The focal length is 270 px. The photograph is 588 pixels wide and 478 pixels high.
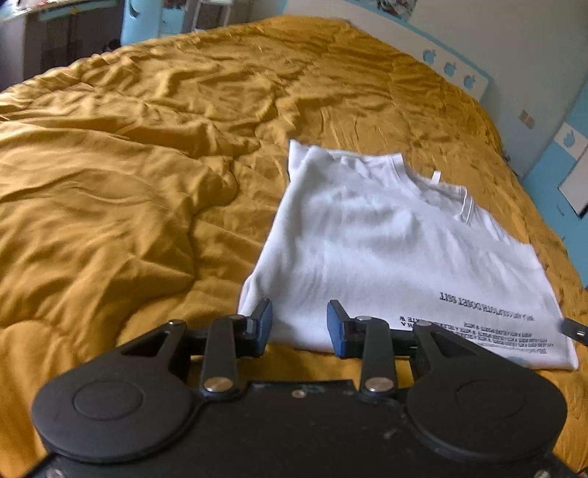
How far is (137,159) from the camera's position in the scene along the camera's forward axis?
0.225 m

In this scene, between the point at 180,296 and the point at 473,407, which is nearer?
the point at 473,407

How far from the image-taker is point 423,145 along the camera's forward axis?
0.641 metres

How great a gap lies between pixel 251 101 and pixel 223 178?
25.1cm

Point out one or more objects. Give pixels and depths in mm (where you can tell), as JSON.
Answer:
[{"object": "white T-shirt", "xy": [386, 257]}, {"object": "bed", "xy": [129, 191], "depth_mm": 179}]

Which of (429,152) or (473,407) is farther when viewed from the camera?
(429,152)

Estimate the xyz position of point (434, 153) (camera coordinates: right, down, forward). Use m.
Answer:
(0.362, -0.225, 0.634)

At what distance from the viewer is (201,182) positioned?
236 millimetres

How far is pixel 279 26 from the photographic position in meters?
0.980

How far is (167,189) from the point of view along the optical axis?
21.0cm

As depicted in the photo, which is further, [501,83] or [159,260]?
[501,83]

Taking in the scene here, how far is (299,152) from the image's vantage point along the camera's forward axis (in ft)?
1.170

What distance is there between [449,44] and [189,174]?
6.345 feet

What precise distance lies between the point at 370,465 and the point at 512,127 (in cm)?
236.0

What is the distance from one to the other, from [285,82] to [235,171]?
425mm

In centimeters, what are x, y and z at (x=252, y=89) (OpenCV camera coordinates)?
(-8.7, -28.7, 47.1)

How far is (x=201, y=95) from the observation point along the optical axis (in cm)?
39.1

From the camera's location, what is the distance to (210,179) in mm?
246
